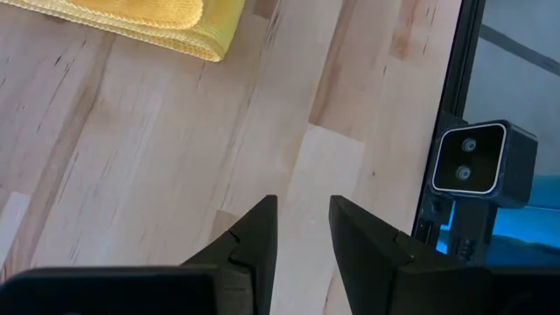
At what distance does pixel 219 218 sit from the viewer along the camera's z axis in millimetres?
172

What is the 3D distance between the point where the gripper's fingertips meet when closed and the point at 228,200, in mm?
77

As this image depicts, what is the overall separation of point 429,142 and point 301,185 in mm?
106

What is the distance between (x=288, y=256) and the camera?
0.591 ft

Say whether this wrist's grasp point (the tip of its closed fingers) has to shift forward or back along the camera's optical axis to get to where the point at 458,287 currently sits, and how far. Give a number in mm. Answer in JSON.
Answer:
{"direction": "back", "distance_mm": 68}

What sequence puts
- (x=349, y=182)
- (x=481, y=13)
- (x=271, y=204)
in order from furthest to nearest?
(x=481, y=13), (x=349, y=182), (x=271, y=204)

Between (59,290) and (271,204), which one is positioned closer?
(59,290)

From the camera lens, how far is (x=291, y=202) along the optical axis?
0.601ft

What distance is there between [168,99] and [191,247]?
89mm

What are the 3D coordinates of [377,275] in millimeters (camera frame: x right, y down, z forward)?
(23, 27, 67)

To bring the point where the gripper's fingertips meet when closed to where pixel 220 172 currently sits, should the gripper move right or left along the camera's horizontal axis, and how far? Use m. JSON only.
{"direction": "left", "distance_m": 0.047}

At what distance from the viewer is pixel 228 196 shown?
0.571 ft

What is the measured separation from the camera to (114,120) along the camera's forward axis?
162 mm

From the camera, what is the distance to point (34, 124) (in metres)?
0.152

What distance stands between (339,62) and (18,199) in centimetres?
20.6

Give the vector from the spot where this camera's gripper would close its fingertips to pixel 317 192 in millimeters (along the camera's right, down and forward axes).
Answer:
(13, 3, 78)

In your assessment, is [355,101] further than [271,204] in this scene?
Yes

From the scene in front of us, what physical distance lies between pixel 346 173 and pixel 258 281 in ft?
0.463

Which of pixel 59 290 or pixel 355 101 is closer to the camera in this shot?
pixel 59 290

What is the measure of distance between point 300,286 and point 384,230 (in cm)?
12.3

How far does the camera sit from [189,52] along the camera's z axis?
0.560 ft

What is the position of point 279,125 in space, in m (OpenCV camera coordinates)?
(-0.002, -0.023, 0.185)

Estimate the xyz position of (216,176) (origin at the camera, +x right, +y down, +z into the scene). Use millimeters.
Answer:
(-40, 10, 173)

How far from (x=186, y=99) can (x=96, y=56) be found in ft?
0.181

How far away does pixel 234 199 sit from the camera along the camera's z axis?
0.573 feet

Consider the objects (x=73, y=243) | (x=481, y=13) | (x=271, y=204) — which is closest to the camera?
(x=271, y=204)

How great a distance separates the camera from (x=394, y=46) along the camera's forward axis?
21.1 centimetres
